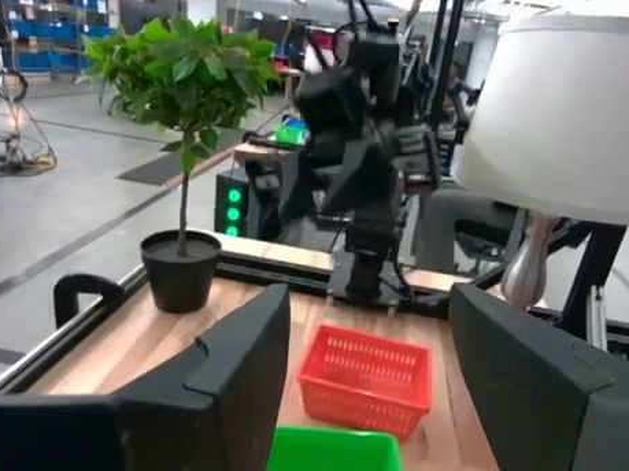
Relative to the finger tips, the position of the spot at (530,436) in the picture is lower.
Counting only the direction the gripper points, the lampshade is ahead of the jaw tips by 37.6 cm.
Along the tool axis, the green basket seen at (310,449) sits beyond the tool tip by 22.0 cm.
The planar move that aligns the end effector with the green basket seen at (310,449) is 3.5 cm to the left and 28.0 cm down.
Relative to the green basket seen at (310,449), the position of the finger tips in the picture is higher.
